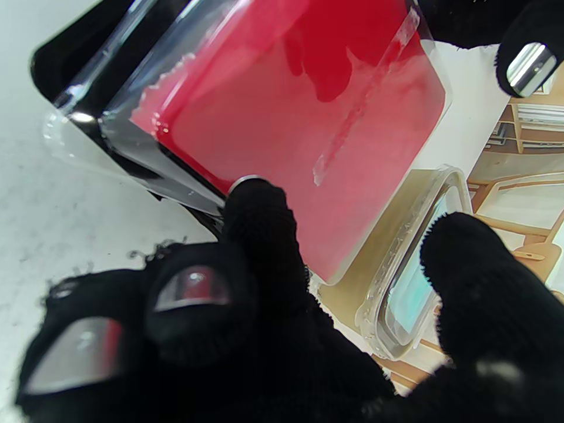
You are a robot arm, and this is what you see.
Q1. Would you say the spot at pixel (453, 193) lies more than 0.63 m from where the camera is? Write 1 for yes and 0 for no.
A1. 0

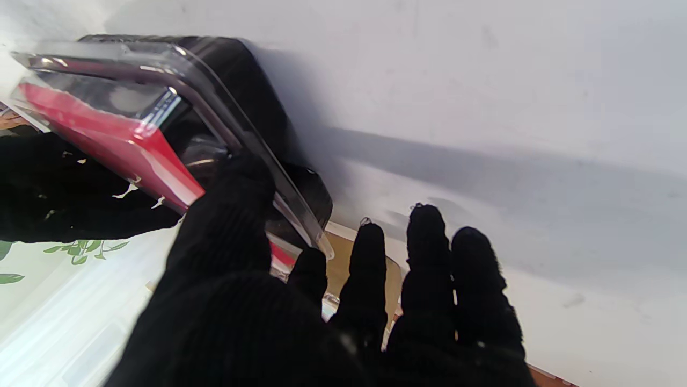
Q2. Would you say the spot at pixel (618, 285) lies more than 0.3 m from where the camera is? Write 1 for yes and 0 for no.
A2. 0

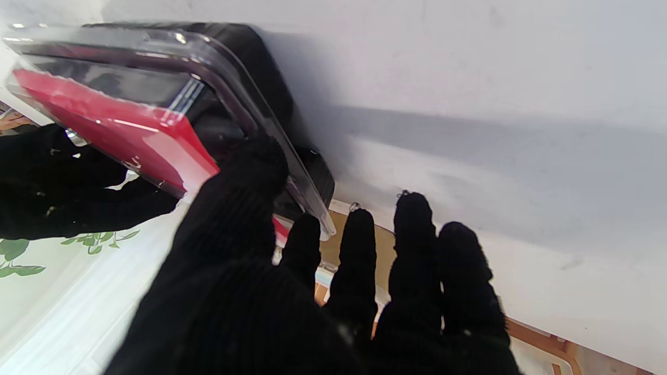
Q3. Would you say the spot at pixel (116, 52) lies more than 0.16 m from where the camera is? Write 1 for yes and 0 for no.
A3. 0

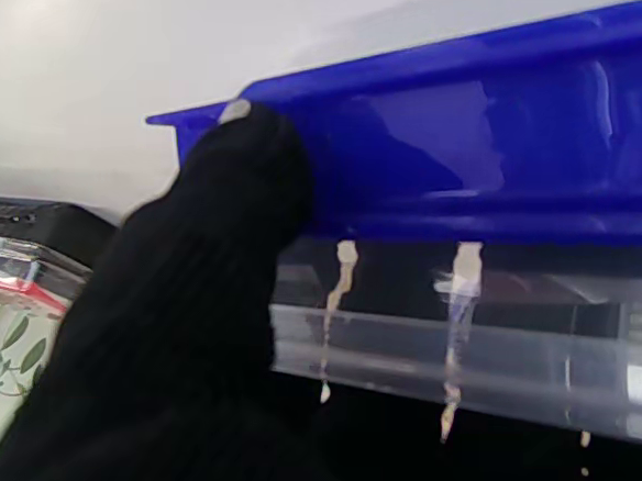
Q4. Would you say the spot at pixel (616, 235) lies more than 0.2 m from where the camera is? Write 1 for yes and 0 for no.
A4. 0

